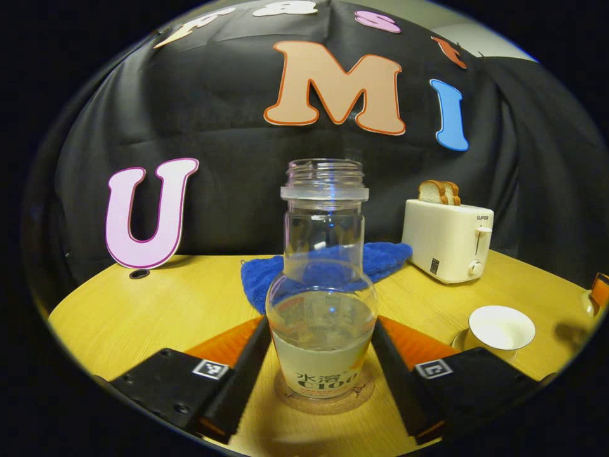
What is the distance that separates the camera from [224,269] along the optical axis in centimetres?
40.1

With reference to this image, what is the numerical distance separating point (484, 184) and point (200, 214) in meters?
0.90

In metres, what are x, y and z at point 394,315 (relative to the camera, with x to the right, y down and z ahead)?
(0.121, 0.135, 0.234)

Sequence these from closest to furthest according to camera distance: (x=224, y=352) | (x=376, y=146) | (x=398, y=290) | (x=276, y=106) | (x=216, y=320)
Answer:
(x=224, y=352) < (x=216, y=320) < (x=398, y=290) < (x=276, y=106) < (x=376, y=146)

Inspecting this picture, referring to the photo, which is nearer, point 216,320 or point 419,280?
point 216,320

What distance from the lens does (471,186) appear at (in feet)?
1.61

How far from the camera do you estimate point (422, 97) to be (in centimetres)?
40.2

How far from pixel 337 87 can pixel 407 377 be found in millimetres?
561

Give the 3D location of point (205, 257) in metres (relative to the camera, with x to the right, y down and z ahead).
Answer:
(-0.250, 0.080, 0.462)

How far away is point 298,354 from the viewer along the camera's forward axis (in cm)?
9.3

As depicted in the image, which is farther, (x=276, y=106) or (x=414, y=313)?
(x=276, y=106)

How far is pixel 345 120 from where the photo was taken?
0.41 metres

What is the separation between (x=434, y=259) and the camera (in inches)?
12.39

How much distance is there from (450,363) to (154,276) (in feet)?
1.59

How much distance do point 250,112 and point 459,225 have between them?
1.612 feet

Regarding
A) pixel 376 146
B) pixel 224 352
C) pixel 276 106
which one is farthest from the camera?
pixel 376 146

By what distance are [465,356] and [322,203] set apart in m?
0.11

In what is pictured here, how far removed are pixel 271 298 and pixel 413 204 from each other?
0.41 meters

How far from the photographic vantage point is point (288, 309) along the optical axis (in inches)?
3.79

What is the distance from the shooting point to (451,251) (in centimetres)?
27.8

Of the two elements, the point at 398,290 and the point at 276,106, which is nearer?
the point at 398,290

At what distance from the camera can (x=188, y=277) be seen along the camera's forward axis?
1.159 feet

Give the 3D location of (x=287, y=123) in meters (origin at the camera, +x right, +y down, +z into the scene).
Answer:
(-0.042, -0.264, 0.394)
